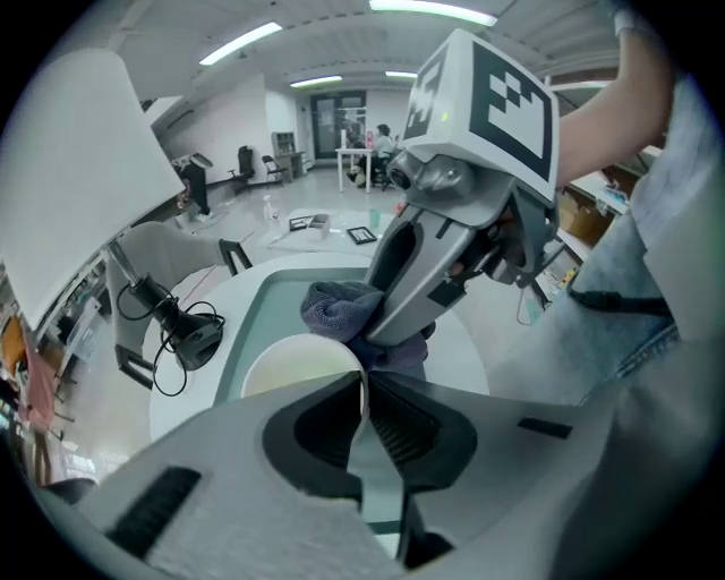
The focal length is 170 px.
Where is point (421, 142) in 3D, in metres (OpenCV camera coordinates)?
(0.030, -0.074, 0.069)

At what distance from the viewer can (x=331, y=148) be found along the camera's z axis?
4039 mm

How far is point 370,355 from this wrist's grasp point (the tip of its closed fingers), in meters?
0.013

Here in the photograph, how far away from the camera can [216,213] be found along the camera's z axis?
8.177 feet

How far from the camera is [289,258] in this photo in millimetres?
339

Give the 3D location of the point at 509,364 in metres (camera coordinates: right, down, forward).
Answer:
(0.979, 0.506, 0.879)

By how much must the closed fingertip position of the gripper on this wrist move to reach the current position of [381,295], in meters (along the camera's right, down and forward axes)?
(0.005, -0.049, 0.004)

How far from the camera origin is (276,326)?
0.761 feet

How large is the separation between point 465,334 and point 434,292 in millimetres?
185

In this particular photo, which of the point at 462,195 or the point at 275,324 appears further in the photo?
the point at 275,324

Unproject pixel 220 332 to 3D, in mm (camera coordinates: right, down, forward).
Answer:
(-214, 67, 212)

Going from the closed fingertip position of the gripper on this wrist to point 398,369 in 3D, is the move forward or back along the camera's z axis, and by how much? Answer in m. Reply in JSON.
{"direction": "forward", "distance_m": 0.028}

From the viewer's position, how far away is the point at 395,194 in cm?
289.9

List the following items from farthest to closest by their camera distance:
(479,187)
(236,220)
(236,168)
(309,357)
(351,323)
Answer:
(236,168) → (236,220) → (309,357) → (351,323) → (479,187)

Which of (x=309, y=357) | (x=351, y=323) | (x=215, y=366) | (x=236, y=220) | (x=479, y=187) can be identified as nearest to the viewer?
(x=479, y=187)

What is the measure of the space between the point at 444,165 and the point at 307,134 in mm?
5967

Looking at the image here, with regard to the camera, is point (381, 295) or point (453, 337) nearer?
point (381, 295)

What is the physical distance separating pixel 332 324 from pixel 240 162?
507.0 cm

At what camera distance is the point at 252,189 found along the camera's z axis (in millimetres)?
3398

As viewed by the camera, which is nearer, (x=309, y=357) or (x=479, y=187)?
(x=479, y=187)

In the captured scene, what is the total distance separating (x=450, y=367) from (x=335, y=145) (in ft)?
18.601

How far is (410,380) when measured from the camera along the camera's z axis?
9.2 centimetres

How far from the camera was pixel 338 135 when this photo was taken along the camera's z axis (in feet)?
12.352

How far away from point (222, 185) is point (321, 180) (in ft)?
8.070

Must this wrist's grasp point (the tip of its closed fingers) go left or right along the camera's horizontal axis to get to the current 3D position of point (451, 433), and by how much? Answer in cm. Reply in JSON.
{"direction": "right", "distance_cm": 2.3}

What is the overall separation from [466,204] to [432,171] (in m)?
0.029

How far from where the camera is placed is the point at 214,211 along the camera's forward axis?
2584mm
